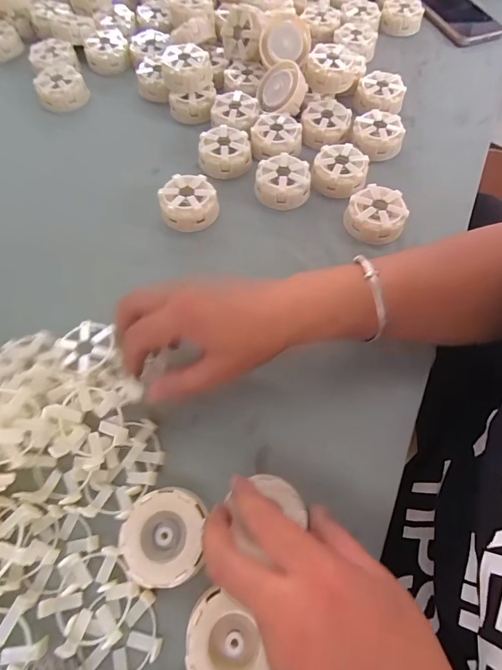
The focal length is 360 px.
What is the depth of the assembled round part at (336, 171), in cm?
41.9
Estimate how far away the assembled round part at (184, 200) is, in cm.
39.4
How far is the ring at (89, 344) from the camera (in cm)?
31.0
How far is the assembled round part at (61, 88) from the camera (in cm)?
46.6
